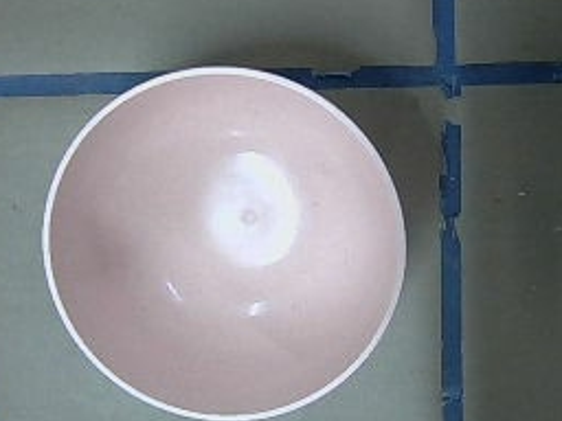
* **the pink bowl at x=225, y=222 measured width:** 14.8 cm
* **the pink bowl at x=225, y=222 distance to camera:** 47.2 cm
